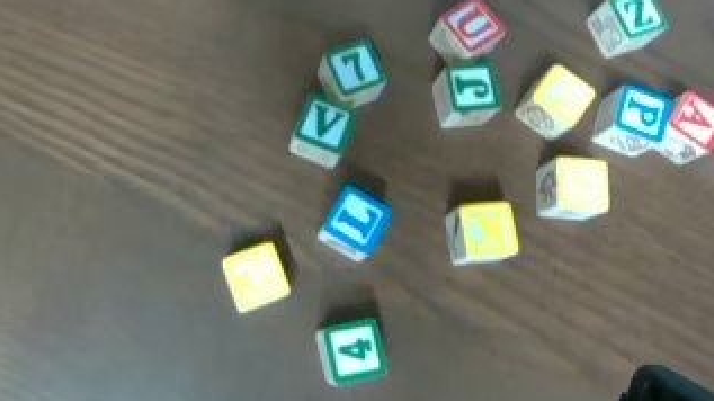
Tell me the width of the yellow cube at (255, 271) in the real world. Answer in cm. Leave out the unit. 3.1
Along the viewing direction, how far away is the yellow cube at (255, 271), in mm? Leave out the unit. 402
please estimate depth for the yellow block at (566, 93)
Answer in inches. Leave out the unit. 17.2
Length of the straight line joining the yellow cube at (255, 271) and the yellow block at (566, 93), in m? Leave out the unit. 0.215
